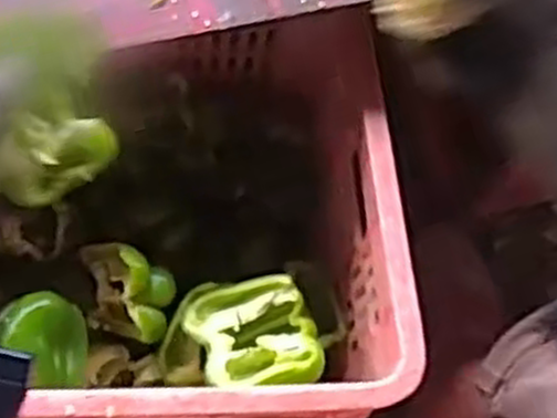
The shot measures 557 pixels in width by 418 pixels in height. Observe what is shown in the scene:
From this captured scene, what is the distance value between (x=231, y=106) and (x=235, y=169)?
0.062 m

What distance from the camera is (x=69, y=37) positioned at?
0.586m

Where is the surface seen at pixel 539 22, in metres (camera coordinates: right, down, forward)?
(0.083, -0.062, 0.299)

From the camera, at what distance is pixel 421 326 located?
59.7 cm

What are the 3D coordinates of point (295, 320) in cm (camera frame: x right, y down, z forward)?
(0.9, 8.0, 65.5)

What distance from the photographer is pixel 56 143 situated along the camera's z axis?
1.345 feet

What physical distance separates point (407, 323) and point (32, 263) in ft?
0.978

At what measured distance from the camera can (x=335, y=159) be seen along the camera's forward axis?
752 mm

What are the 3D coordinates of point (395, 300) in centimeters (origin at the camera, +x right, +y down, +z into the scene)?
(7.3, 5.9, 60.7)

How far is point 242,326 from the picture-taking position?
0.648 metres

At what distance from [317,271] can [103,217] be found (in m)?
0.193

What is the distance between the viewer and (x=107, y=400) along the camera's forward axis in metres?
0.549

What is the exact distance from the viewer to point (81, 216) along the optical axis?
704 mm

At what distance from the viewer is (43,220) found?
0.705 m

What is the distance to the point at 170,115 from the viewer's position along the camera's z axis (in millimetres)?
769
